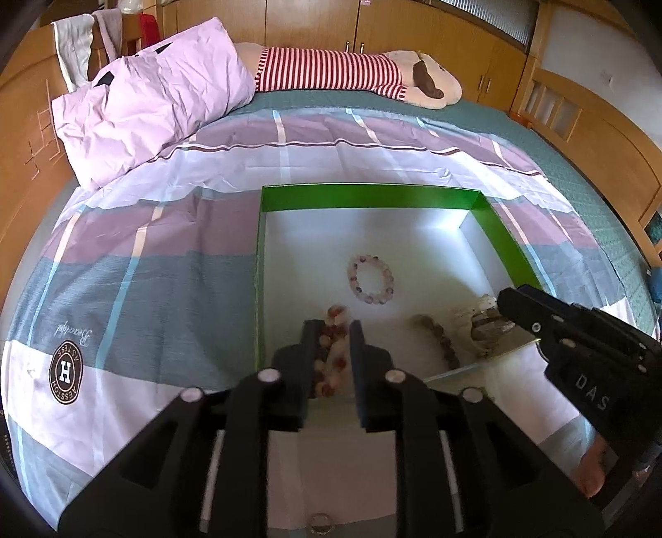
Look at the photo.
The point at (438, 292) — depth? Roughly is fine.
272mm
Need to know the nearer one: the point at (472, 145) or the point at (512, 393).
the point at (512, 393)
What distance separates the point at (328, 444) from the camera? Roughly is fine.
171mm
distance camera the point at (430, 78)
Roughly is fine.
695mm
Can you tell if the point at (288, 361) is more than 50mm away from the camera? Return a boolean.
true
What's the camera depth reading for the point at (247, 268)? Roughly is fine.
272mm
